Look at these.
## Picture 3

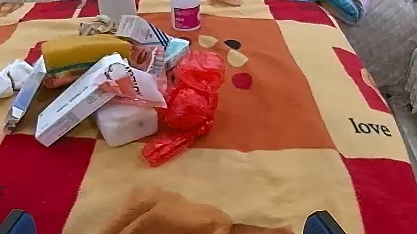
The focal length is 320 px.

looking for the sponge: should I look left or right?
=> Left.
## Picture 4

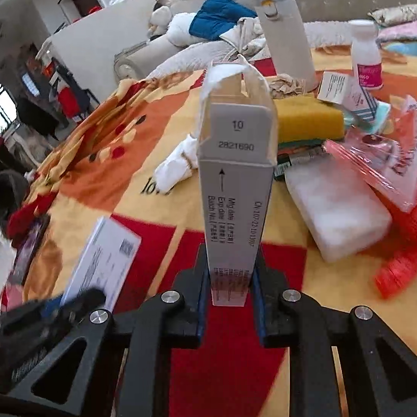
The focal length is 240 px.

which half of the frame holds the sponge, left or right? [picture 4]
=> Right.
